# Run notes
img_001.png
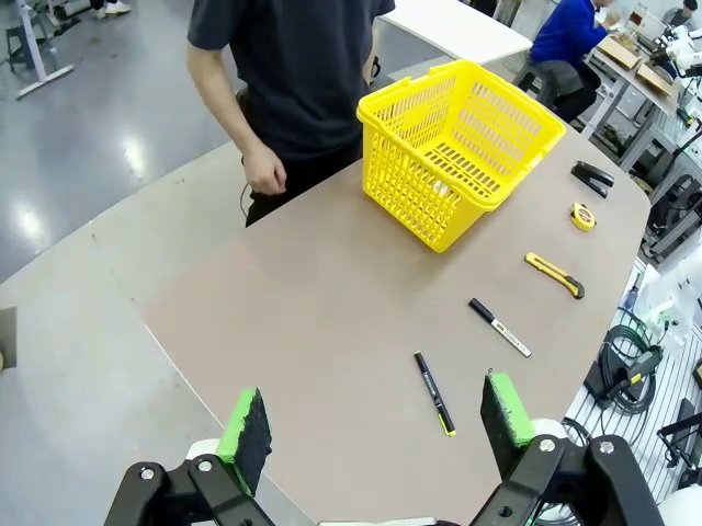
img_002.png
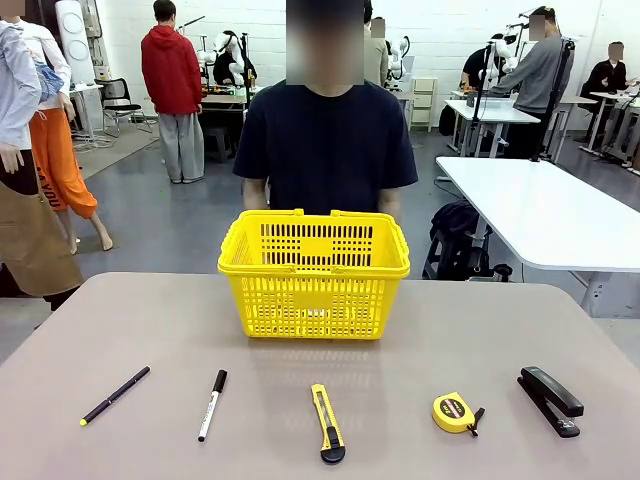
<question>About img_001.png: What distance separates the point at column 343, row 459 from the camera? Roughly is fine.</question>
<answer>Around 482 millimetres.</answer>
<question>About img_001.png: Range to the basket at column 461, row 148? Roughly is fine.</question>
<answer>Around 826 millimetres.</answer>
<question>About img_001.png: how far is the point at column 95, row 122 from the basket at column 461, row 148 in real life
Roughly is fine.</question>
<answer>Around 2168 millimetres.</answer>
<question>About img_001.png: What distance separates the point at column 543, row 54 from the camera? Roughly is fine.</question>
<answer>Around 2125 millimetres.</answer>
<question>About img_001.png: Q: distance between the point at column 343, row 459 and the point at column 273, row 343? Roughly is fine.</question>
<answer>Around 190 millimetres.</answer>
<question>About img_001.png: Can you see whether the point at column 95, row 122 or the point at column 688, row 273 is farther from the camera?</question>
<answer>The point at column 95, row 122.</answer>
